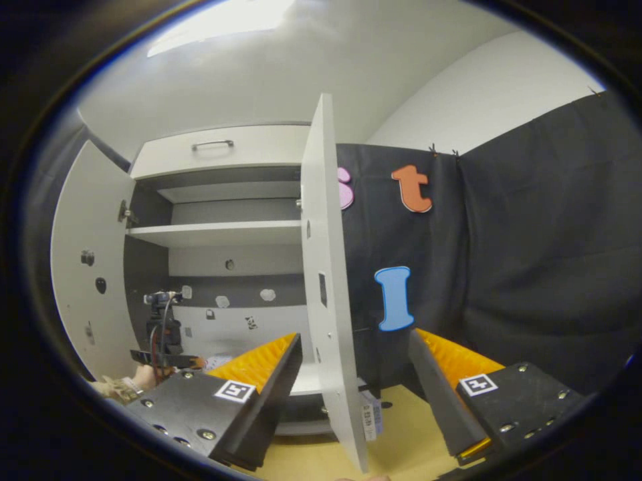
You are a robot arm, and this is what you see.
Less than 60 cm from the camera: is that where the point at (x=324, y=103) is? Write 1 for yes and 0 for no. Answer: 1
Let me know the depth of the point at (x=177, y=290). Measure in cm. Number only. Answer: 62.0
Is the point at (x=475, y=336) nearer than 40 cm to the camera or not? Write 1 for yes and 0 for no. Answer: 0
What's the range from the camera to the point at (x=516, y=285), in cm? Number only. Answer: 54.4
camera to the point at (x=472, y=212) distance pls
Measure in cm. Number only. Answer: 80.4
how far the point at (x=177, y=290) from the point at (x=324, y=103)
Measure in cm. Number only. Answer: 75.9
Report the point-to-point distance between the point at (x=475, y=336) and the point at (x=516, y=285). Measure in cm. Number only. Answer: 33.9
